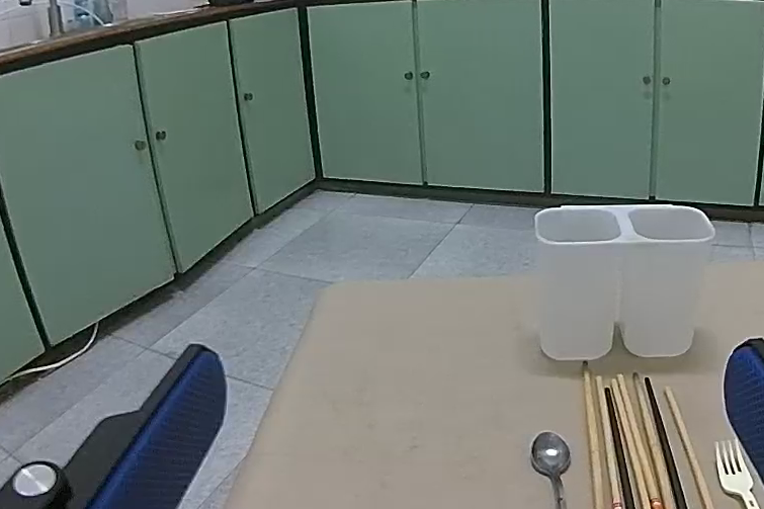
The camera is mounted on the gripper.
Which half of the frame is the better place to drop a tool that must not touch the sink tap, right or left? right
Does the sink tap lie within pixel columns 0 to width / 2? yes
